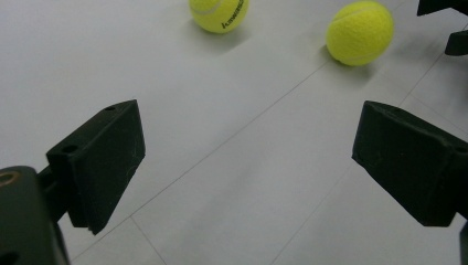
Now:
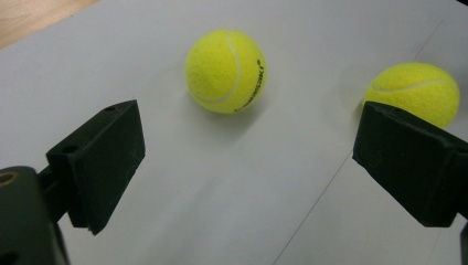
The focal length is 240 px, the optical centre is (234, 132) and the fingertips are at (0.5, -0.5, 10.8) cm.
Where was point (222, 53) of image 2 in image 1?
out of view
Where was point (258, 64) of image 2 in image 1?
out of view
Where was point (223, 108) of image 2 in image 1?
[213, 20]
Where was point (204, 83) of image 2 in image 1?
[197, 1]
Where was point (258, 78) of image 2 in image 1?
[240, 0]
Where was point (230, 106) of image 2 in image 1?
[218, 18]
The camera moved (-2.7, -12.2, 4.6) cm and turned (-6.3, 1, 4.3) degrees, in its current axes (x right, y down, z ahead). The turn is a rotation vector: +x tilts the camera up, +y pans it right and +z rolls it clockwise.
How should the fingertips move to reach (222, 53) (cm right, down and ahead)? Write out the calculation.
Match in image 1: out of view, so can't triangulate
Estimated depth ≈ 16.6 cm
Right of the camera = (x − centre x) × depth / focal length = (222 − 234) × 16.6 / 240 = -0.8 cm
Down from the camera = (y − centre y) × depth / focal length = (53 − 132) × 16.6 / 240 = -5.5 cm
Offset = (right, down, depth) − fingertips = (-0.8, -5.5, 16.6) − (0.5, -0.5, 10.8) = (-1.3, -5.0, 5.8) cm
If I closed now, would that point be between the fingertips? no
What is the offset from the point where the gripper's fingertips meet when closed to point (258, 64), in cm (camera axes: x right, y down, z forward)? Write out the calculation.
Match in image 1: out of view, so can't triangulate
Estimated depth ≈ 17.6 cm
Right of the camera = (x − centre x) × depth / focal length = (258 − 234) × 17.6 / 240 = 1.8 cm
Down from the camera = (y − centre y) × depth / focal length = (64 − 132) × 17.6 / 240 = -5.0 cm
Offset = (right, down, depth) − fingertips = (1.8, -5.0, 17.6) − (0.5, -0.5, 10.8) = (1.3, -4.5, 6.8) cm
If I closed now, would that point be between the fingertips? no
